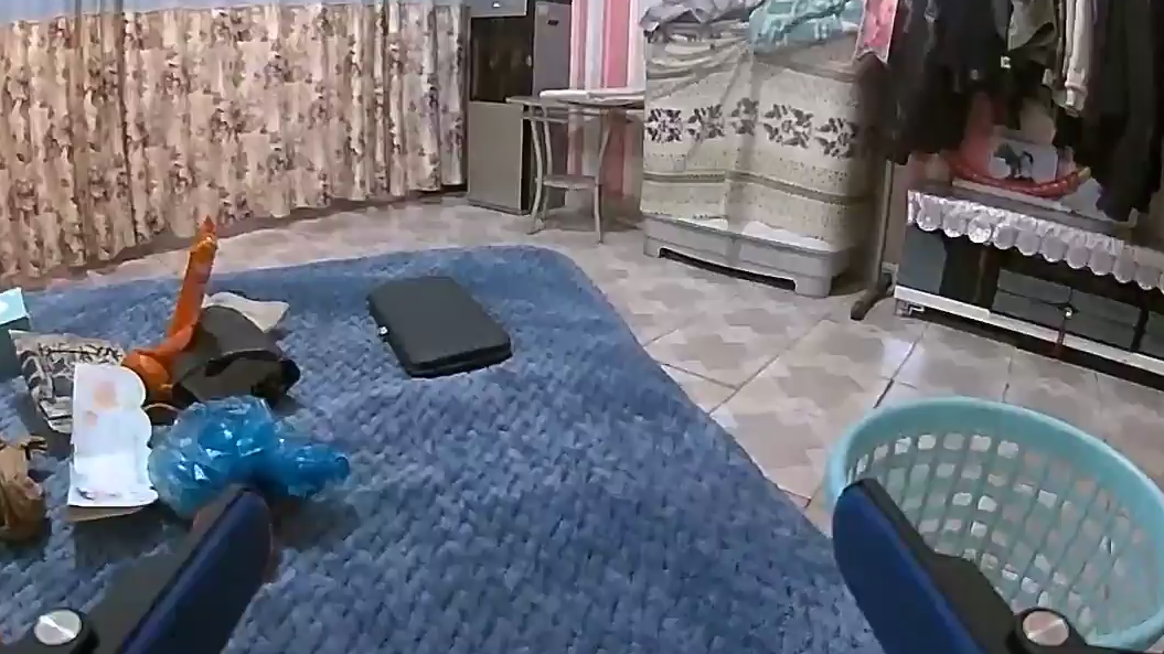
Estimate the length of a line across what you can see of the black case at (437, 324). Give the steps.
True span ≈ 8.8 cm
Edges: (380, 333), (491, 317)
Span in the image = √((491 − 380)² + (333 − 317)²) = 112 px
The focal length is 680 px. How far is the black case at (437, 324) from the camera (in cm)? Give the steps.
Depth = focal length × true span ÷ span in the image = 680 × 8.8 ÷ 112 = 53.4 cm
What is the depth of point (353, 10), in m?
2.739
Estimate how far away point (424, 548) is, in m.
0.307
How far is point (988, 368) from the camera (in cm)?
159.5
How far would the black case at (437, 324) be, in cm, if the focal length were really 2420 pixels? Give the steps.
Depth = focal length × true span ÷ span in the image = 2420 × 8.8 ÷ 112 = 190.1 cm
